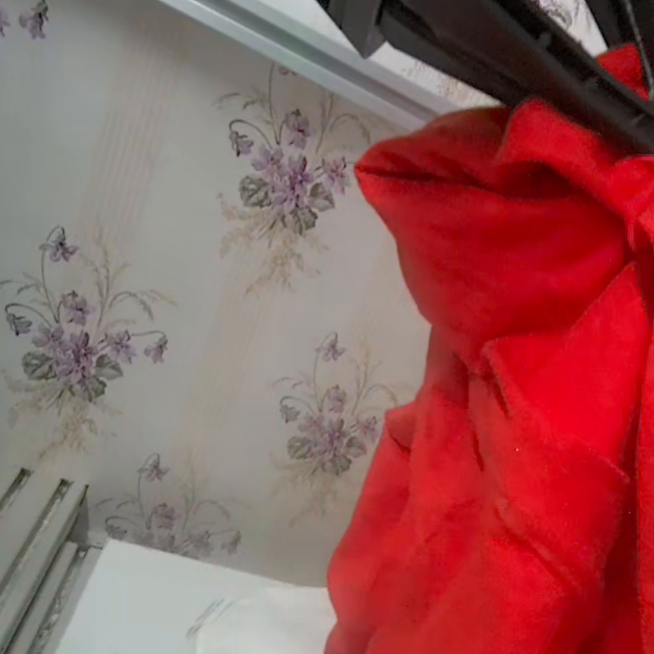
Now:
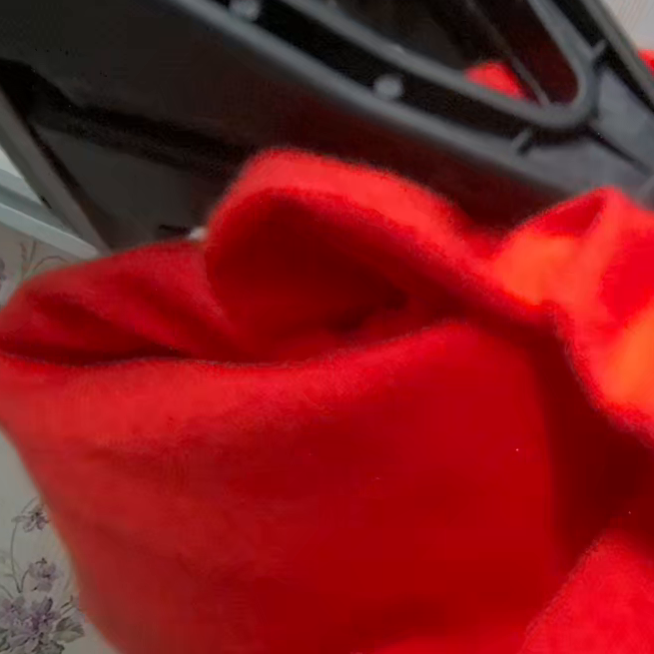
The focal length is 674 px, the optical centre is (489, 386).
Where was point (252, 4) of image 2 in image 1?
moved
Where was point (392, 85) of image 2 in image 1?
moved
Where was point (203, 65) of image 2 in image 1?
moved
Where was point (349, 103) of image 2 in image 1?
moved
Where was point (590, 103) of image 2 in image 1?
moved
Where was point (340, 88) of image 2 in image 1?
moved
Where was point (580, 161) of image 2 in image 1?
moved
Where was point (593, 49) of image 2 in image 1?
moved
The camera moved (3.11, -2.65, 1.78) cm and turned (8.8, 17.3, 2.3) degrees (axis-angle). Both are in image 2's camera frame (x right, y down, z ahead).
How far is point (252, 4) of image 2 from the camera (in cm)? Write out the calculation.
In image 1: it moved, so can't triangulate
Depth by eye ≈ 6.6 cm
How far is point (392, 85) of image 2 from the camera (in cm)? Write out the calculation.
In image 1: it moved, so can't triangulate
Depth by eye ≈ 6.9 cm
